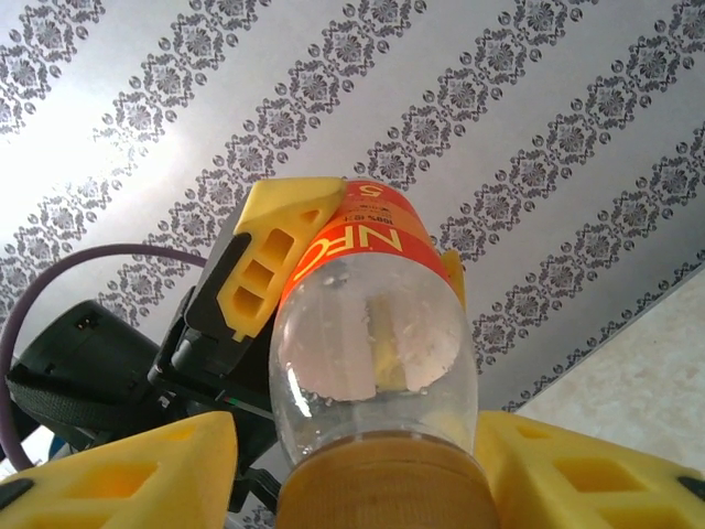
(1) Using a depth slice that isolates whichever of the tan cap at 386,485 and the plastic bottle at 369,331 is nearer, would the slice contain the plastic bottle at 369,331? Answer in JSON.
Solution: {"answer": "no"}
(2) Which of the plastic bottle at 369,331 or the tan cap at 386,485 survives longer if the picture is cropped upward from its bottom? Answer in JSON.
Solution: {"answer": "the plastic bottle"}
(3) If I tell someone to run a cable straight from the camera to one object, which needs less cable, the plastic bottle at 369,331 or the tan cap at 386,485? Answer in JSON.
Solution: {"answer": "the tan cap"}
